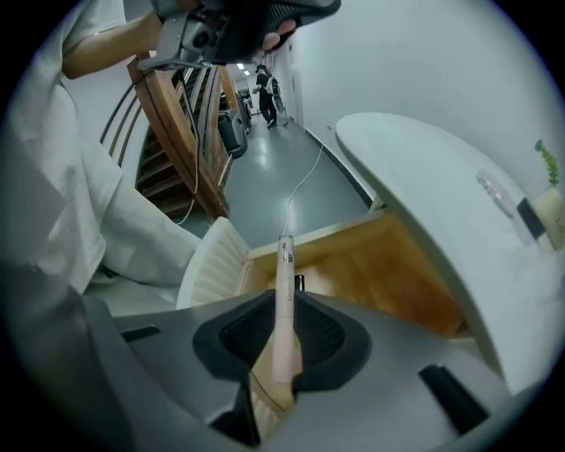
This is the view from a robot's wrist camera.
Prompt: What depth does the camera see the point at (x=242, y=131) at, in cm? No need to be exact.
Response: approximately 194 cm

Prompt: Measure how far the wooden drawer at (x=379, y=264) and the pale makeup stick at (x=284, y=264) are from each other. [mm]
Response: approximately 226 mm

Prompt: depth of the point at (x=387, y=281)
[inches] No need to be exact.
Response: approximately 8 in

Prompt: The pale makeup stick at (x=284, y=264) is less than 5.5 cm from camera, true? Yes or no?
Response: no

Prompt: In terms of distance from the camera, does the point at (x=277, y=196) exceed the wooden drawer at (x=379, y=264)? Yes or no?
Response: yes

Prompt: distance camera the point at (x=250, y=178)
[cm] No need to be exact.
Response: approximately 147 cm

